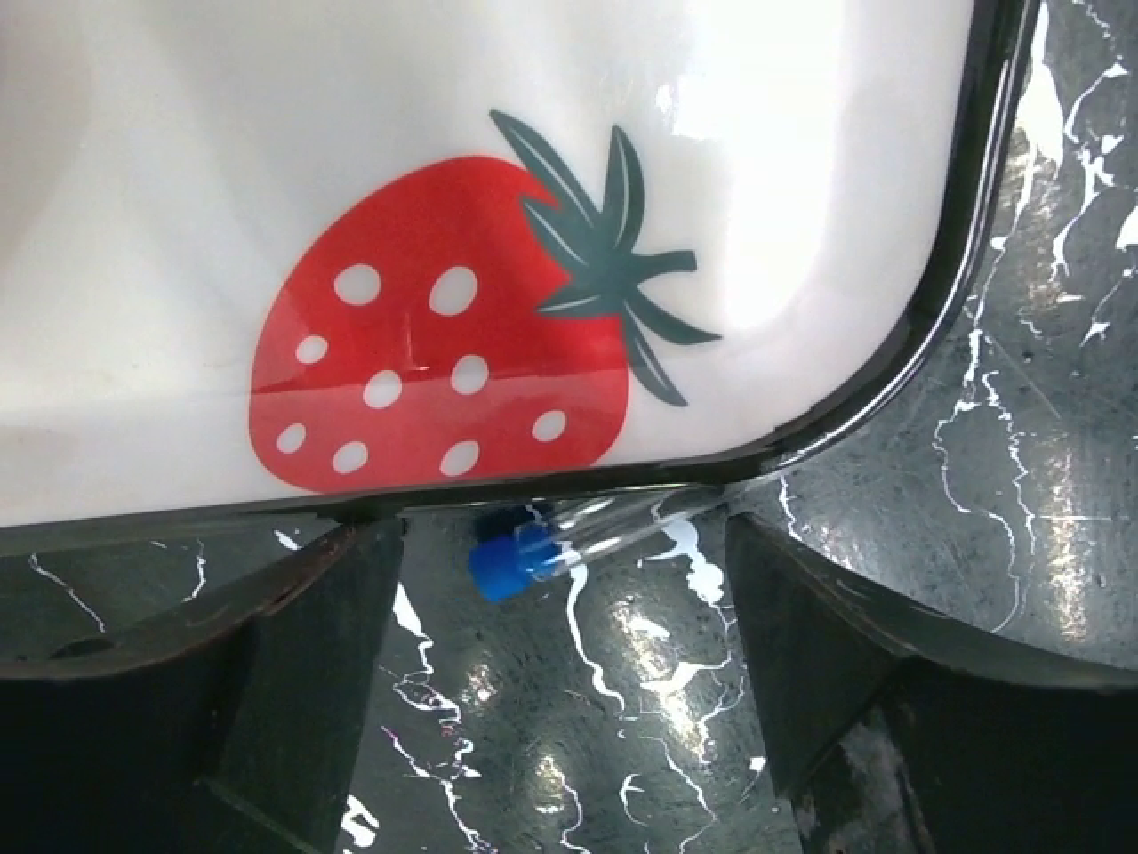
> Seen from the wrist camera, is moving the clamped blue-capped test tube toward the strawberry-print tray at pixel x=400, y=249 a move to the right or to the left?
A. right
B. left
B
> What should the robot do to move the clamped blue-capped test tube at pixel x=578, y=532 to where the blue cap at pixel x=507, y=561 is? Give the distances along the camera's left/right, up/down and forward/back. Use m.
Left: 0.015 m, then down: 0.007 m, then forward: 0.003 m.
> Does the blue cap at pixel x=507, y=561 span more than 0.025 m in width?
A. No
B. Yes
A
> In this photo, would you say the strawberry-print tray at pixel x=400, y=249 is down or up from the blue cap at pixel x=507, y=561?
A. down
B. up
B
